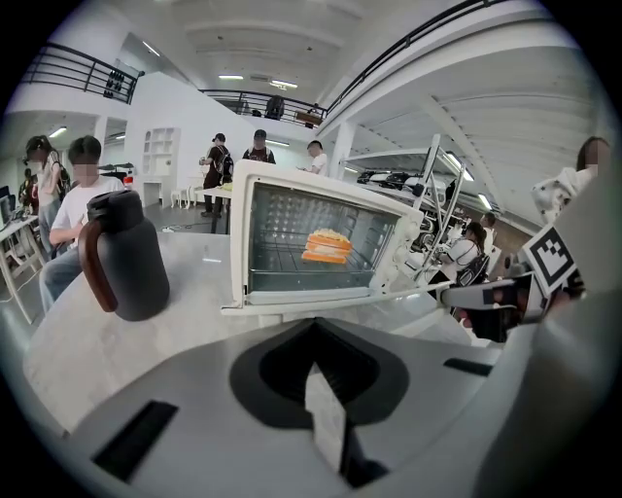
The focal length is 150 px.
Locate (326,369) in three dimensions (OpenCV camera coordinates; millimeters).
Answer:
(10, 86, 85)

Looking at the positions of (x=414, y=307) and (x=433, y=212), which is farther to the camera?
(x=433, y=212)

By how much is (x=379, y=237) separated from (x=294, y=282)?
0.25 metres

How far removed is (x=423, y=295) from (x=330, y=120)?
4.25 m

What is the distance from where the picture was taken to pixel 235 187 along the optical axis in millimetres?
174

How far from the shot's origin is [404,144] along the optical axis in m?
2.97

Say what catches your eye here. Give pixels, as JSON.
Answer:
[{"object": "jug", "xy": [121, 255]}, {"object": "open door", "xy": [321, 305]}]

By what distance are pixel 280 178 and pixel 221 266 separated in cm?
32.1

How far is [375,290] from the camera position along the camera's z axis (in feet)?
1.28

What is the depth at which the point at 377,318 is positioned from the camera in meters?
0.33

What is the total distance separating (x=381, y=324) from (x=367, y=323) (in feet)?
0.12

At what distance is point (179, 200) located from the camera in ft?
9.13

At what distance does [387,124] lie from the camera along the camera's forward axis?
2.39 m

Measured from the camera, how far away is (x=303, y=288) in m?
0.35

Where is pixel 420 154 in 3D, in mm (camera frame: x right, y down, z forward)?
(1001, -860, 1030)

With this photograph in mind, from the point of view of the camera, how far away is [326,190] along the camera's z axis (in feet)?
0.73

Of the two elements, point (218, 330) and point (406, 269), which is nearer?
point (218, 330)
